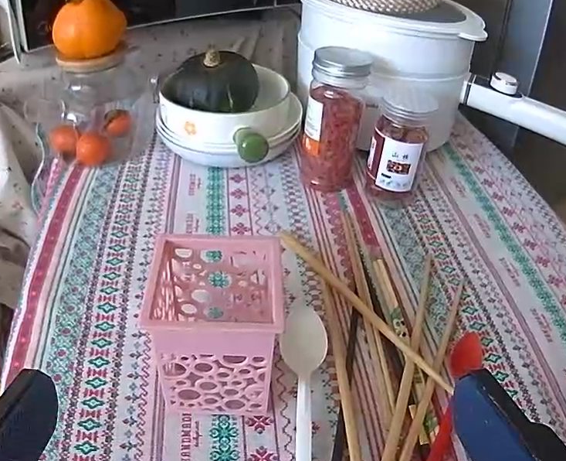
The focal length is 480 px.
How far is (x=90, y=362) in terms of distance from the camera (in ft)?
1.082

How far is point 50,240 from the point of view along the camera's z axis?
42.3cm

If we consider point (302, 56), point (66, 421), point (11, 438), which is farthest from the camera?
point (302, 56)

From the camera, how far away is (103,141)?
525 mm

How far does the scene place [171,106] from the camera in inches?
19.65

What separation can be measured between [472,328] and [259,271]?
203 mm

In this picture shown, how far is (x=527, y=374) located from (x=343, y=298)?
174 millimetres

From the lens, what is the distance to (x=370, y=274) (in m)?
0.431

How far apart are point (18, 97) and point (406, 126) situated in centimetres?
49.1

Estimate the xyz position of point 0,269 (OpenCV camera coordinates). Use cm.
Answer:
(-41.1, 5.6, 60.3)

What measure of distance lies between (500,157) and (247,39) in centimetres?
43.8

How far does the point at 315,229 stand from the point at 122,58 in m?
0.288

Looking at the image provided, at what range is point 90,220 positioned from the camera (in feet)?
1.485

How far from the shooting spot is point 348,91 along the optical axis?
0.456m

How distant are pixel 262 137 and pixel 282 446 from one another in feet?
0.975

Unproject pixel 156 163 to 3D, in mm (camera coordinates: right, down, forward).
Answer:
(-149, -79, 542)

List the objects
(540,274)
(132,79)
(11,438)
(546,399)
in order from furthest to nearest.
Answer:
(132,79) > (540,274) > (546,399) > (11,438)

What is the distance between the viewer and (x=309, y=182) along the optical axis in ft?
1.736

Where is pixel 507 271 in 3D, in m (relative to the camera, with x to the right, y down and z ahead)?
(0.230, 0.040, 0.446)

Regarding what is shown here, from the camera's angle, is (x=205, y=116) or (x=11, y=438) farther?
(x=205, y=116)

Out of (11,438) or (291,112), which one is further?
(291,112)

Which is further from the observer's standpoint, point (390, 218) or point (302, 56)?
point (302, 56)

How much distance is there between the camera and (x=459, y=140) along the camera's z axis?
656 millimetres
